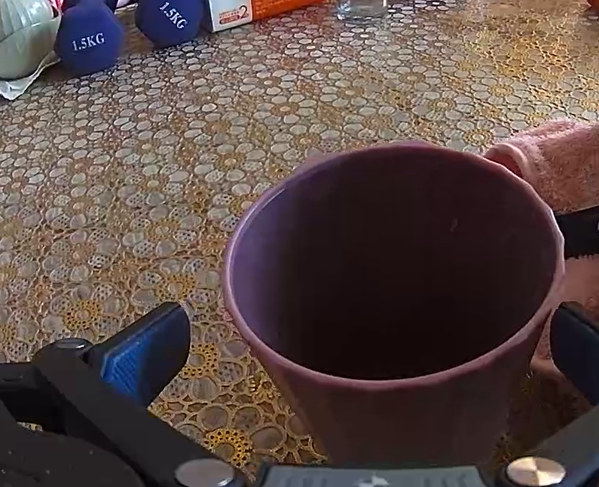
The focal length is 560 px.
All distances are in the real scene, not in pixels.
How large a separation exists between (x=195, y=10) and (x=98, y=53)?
0.098 meters

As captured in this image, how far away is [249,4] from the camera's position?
1.630 ft

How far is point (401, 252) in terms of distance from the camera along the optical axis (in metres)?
0.156

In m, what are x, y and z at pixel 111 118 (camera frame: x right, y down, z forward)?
(-0.145, -0.091, 0.407)

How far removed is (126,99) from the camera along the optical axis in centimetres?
42.6

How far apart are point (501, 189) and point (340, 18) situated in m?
0.419

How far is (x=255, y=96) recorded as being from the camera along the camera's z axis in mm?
403

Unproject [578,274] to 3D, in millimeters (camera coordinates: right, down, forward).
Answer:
(89, 12, 166)

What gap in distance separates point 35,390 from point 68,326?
0.187m

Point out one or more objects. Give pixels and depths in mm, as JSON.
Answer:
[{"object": "fluffy pink cloth", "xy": [589, 160], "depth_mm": 187}, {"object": "patterned tablecloth", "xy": [453, 78], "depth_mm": 395}, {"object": "mauve cup", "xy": [392, 273], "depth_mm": 159}]

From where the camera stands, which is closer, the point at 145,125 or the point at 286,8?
the point at 145,125

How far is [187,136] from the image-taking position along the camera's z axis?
373 millimetres

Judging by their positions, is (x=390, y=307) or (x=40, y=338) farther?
(x=40, y=338)

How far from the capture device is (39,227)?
1.041 feet

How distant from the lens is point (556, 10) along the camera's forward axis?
1.589 ft

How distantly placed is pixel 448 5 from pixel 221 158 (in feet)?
1.018

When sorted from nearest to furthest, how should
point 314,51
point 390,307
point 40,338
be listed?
point 390,307 < point 40,338 < point 314,51

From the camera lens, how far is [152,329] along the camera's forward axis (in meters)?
0.116
